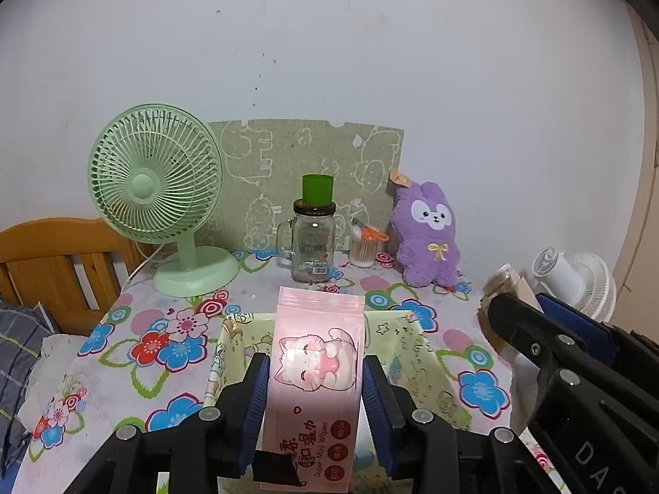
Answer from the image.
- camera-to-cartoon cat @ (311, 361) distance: 5 in
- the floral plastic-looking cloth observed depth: 13 in
